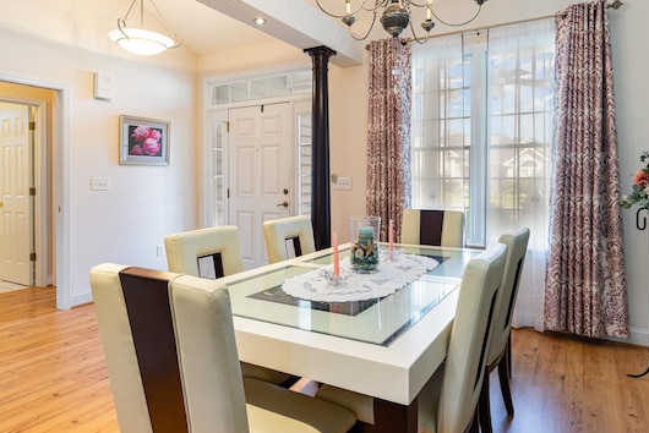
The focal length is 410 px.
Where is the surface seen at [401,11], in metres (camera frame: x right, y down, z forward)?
(0.34, -0.90, 1.77)

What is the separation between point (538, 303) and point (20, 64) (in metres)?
4.70

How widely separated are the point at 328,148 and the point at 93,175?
2348 mm

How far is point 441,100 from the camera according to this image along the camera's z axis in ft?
11.5

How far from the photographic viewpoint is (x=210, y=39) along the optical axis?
472cm

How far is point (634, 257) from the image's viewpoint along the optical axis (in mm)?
2952

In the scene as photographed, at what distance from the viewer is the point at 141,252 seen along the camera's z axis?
4608 millimetres

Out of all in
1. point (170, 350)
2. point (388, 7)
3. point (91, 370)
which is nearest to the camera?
point (170, 350)

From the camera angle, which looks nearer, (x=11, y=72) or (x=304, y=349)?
(x=304, y=349)

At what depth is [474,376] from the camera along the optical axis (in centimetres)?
134

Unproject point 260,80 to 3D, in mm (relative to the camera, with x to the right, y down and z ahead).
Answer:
(-737, -1576, 4715)

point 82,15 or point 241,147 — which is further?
point 241,147

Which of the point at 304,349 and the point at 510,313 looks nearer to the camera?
the point at 304,349

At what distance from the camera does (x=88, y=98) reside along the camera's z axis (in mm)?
4021

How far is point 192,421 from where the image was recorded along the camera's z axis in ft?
3.18

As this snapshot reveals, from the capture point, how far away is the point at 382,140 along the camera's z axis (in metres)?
3.66

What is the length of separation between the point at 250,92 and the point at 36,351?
3.24 m

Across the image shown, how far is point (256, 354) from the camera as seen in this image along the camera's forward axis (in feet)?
3.93

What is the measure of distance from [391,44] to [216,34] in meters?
2.14

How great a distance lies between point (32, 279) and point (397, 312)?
196 inches

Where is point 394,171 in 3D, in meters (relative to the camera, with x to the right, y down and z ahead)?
(0.63, -0.40, 3.64)

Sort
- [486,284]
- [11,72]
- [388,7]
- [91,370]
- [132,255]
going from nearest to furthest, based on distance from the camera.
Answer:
[486,284]
[388,7]
[91,370]
[11,72]
[132,255]

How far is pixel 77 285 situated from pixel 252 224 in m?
1.82
